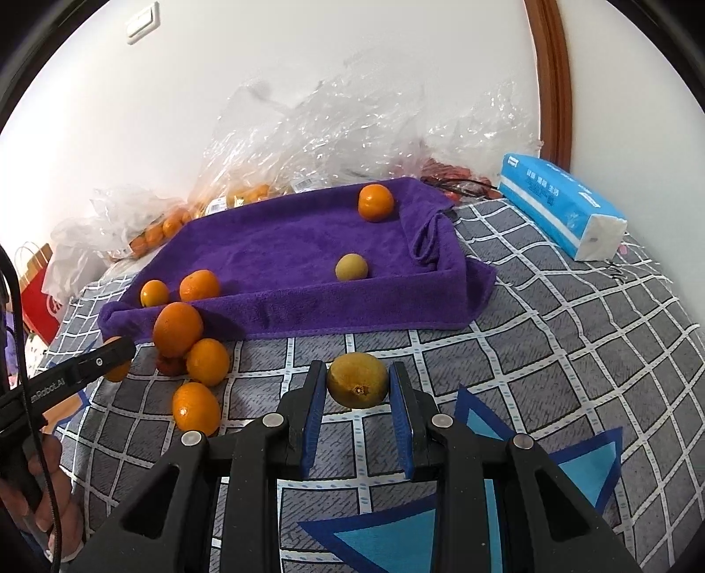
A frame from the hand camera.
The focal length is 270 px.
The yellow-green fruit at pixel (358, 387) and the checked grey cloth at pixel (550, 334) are 12.7 cm apart.
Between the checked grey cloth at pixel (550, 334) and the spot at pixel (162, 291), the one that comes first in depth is the checked grey cloth at pixel (550, 334).
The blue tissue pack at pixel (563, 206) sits 19.3 cm from the camera.
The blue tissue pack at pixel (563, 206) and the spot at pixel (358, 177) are 25.6 cm apart.
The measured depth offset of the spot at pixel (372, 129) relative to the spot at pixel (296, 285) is 6.0 cm.
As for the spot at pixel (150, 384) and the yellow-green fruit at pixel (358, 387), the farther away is the spot at pixel (150, 384).
